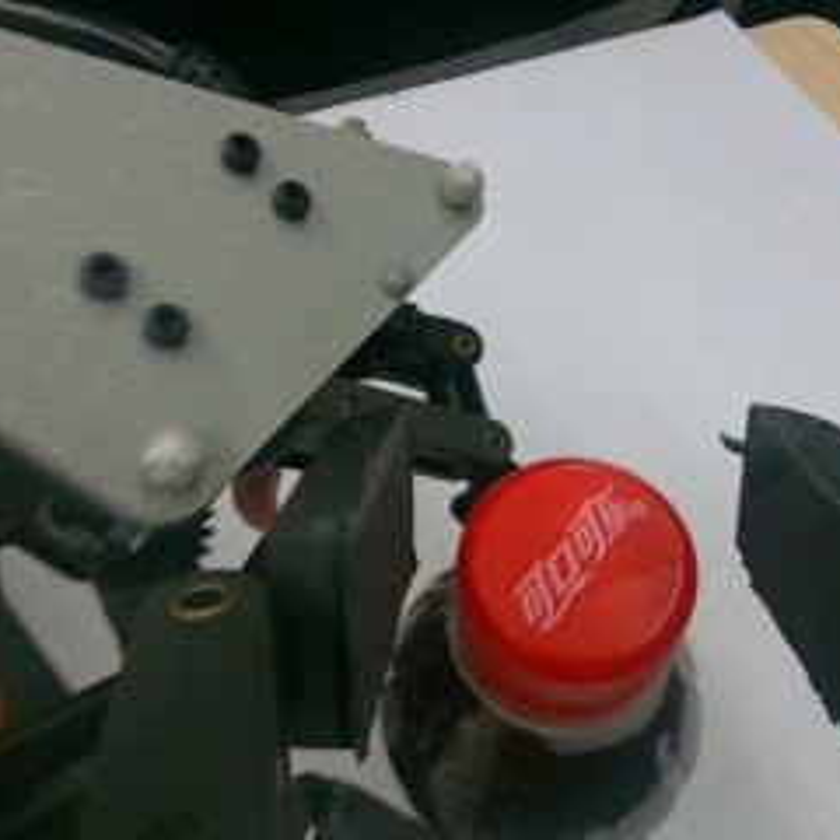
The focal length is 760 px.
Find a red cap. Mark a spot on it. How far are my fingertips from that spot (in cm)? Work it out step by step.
Where the fingertips would meet: at (573, 463), depth ~ 11.2 cm
Red cap: at (575, 586), depth ~ 7.9 cm
Ahead = object depth - fingertip depth = 7.9 - 11.2 = -3.3 cm
Right of the fingertips ~ -0.2 cm
Down from the fingertips ~ 1.1 cm
Straight-line distance = sqrt(ahead**2 + right**2 + down**2) = sqrt((-3.3)**2 + (-0.2)**2 + 1.1**2) = 3.5 cm
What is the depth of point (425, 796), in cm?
11.7
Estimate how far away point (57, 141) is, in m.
0.06
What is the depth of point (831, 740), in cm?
28.0
